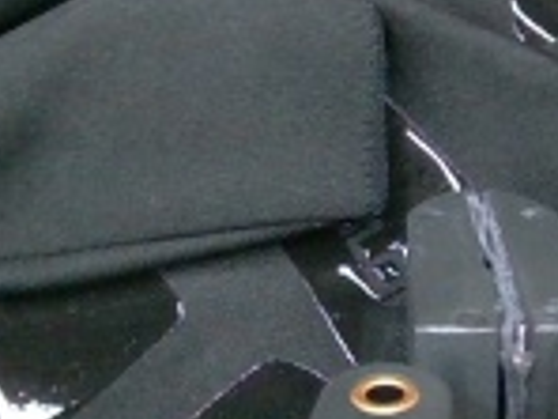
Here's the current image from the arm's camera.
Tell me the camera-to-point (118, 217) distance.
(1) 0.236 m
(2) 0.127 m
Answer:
2
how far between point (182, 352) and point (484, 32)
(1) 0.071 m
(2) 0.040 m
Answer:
1
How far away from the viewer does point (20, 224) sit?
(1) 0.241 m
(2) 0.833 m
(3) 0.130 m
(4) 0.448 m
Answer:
3
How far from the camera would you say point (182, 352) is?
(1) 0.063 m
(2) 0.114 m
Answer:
2
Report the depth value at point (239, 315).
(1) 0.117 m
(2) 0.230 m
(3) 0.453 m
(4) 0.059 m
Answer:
1
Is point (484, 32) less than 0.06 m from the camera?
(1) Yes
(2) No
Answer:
2
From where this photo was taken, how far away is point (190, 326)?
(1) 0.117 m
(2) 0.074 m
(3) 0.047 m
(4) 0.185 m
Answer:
1
